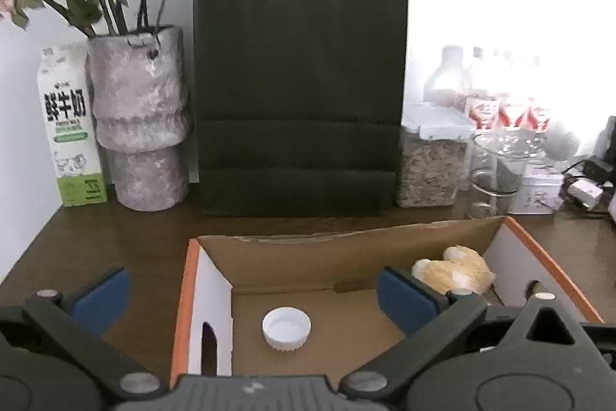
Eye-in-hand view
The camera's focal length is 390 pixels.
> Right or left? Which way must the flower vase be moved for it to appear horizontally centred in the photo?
right
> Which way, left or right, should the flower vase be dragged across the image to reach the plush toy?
right
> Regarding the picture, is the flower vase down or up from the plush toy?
up
